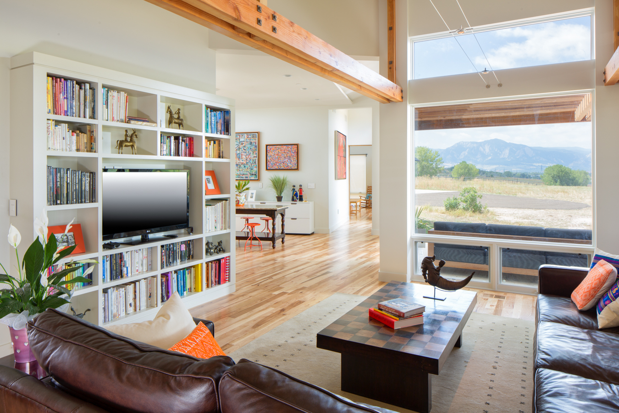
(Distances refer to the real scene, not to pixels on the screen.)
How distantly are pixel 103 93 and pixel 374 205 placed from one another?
667 cm

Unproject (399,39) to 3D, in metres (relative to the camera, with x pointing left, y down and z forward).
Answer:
(-1.10, -2.05, 4.98)

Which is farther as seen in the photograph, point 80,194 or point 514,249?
point 514,249

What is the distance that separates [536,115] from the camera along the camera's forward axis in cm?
459

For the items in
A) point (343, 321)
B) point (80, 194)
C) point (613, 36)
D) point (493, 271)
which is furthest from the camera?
point (493, 271)

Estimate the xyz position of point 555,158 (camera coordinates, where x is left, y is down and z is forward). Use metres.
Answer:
(-2.75, -0.54, 4.53)

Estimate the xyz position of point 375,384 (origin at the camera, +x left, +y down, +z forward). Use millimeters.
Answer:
(-398, 1069, 2441)

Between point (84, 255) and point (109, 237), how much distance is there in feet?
0.97

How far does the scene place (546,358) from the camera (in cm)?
208

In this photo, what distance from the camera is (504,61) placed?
4.57m

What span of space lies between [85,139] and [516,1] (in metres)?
4.53

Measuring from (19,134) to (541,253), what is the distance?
505 centimetres

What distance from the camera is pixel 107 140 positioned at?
358 cm

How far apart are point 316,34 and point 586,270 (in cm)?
366

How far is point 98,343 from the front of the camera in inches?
46.4

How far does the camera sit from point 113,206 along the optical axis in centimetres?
345

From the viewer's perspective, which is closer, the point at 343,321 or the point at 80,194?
the point at 343,321

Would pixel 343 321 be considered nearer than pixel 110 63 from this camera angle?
Yes

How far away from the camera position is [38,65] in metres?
2.79

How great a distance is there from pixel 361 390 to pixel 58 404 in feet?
6.04

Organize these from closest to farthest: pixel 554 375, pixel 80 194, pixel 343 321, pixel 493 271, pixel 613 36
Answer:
pixel 554 375 < pixel 343 321 < pixel 80 194 < pixel 613 36 < pixel 493 271

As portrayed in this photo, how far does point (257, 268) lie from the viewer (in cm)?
591

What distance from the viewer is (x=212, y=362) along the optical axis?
3.34 feet
